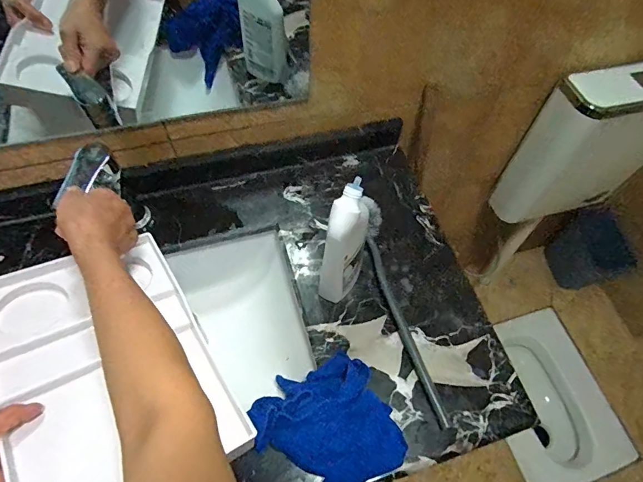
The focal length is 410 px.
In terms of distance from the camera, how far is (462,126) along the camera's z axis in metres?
0.809

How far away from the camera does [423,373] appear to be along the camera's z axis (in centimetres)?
57.7

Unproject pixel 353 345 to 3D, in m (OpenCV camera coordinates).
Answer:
(0.047, 0.152, 0.596)

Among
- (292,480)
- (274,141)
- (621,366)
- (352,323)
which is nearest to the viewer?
(292,480)

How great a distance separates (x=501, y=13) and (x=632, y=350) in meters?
1.274

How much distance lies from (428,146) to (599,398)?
3.556ft

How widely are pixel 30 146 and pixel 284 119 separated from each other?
1.162 ft

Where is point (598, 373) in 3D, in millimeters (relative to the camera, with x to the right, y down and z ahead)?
(957, 457, 1367)

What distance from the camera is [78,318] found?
52.1 centimetres

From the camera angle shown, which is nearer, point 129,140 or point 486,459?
point 129,140

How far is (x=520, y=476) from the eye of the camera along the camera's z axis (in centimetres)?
117.5

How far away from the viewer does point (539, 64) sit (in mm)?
732

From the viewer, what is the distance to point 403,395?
563 millimetres

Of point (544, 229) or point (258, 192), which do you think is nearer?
point (258, 192)

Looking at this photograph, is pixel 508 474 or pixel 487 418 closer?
pixel 487 418

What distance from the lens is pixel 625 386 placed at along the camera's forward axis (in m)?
1.310

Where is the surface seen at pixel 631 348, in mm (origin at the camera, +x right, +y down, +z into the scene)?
(1051, 364, 1339)

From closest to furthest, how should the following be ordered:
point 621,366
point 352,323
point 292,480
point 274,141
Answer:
point 292,480
point 352,323
point 274,141
point 621,366

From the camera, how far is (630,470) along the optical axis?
118.6cm

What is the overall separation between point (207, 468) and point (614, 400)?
59.61 inches

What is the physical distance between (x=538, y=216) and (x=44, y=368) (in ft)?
3.777

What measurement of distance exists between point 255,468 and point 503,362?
1.205 ft

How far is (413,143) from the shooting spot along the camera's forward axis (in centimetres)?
79.3
